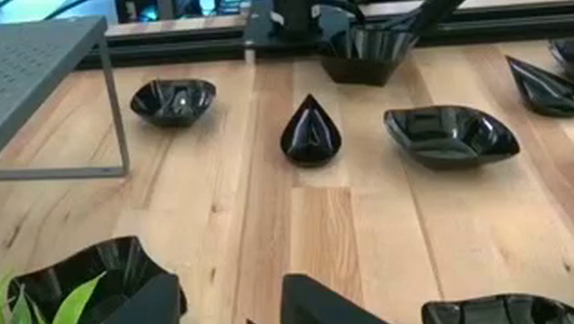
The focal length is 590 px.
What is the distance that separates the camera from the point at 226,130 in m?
0.564

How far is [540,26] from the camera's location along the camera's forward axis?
72.0 centimetres

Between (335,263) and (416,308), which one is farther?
(335,263)

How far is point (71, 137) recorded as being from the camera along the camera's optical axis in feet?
1.865

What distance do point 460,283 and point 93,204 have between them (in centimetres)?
27.5

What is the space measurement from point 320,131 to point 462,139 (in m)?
0.110

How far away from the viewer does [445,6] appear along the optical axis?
0.708 meters

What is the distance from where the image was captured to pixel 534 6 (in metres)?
0.769

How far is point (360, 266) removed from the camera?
1.274 feet

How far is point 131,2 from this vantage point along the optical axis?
2526 millimetres

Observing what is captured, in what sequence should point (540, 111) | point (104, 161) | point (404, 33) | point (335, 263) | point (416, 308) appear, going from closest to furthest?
point (416, 308), point (335, 263), point (104, 161), point (540, 111), point (404, 33)

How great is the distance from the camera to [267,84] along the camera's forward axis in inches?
25.88

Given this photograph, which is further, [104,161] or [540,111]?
[540,111]

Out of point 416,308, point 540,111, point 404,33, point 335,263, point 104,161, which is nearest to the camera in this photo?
point 416,308

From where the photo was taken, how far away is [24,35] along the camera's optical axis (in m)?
0.414

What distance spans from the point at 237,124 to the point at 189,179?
4.14 inches

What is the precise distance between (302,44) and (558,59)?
258mm

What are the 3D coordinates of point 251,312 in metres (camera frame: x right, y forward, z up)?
(-0.022, 0.353, -0.091)

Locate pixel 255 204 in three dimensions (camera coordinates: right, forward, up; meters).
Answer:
(-0.026, 0.452, -0.033)

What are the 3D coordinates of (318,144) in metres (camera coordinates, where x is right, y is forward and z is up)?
(0.024, 0.507, 0.014)

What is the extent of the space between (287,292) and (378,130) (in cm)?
46.0

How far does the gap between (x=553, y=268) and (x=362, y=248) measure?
0.366ft

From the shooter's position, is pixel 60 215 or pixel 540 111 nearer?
pixel 60 215
